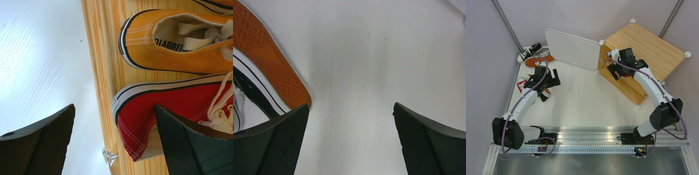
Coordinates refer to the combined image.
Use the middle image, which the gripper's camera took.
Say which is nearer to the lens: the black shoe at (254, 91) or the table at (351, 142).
the black shoe
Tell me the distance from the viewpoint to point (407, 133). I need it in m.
0.110 m
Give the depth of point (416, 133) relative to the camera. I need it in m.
0.096 m
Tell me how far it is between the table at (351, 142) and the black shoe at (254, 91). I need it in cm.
20.5 cm
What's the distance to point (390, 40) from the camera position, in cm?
30.4 cm
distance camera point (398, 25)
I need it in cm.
30.5 cm
